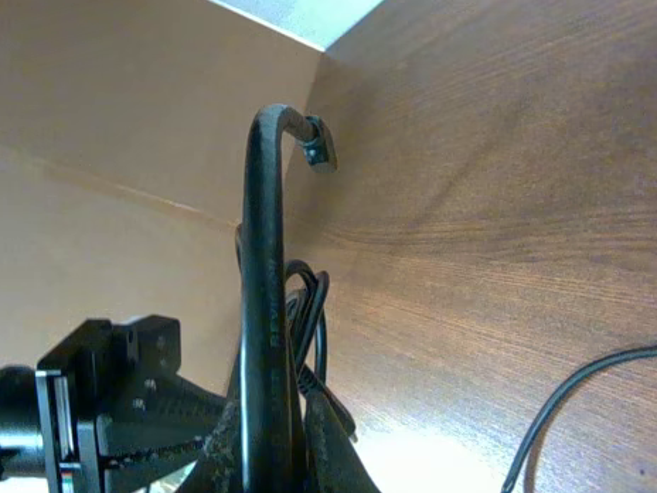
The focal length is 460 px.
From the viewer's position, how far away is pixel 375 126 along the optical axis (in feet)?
2.156

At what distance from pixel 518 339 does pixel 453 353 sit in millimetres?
66

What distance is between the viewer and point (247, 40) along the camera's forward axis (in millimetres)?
916

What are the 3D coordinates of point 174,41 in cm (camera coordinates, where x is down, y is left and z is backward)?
(-39.5, 29.7, -86.3)

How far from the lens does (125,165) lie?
0.838m

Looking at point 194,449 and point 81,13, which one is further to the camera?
point 81,13

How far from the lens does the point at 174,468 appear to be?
0.230 metres

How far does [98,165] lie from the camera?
0.820m

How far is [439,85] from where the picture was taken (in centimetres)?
54.2

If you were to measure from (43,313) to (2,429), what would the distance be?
0.679 metres

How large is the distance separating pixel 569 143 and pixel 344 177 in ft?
1.235

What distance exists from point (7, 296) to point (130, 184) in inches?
11.58

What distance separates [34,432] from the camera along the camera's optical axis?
216mm

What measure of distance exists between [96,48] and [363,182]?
575 millimetres

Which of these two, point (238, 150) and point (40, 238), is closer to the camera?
point (40, 238)

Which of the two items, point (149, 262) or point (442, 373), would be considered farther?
point (149, 262)

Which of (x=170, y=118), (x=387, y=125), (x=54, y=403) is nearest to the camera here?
(x=54, y=403)

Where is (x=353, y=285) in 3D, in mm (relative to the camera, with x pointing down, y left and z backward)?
(49, -30, -585)

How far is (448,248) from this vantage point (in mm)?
446

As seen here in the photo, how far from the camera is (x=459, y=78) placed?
1.670 ft

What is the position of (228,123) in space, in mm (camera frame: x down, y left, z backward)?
(-246, 201, -909)

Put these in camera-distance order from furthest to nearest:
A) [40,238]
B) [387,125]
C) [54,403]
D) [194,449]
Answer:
[40,238] → [387,125] → [194,449] → [54,403]

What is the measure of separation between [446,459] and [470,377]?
68 millimetres
